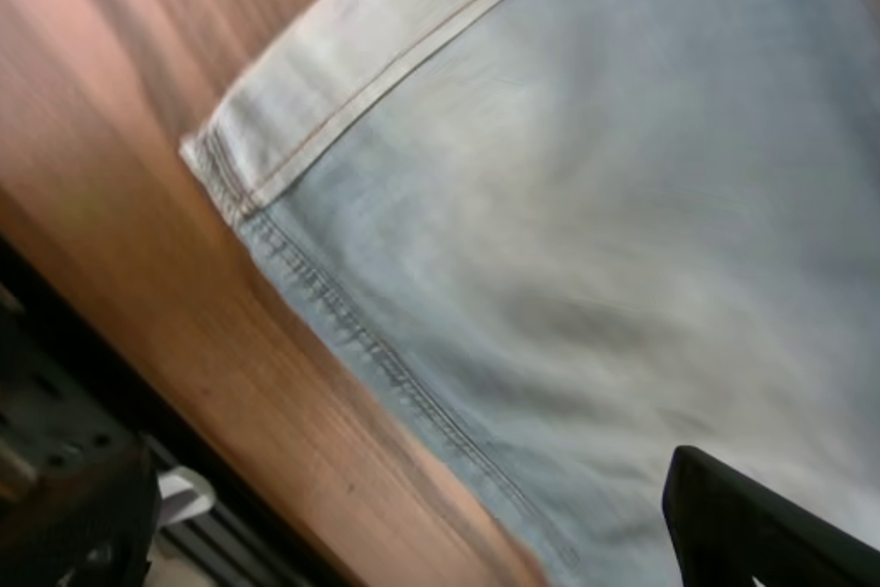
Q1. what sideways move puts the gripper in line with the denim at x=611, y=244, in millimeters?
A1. right 72 millimeters

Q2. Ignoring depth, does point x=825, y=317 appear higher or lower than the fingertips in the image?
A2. higher

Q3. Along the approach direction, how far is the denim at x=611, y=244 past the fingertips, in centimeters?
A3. approximately 11.7 centimeters

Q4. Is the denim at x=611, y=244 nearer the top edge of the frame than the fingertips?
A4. yes

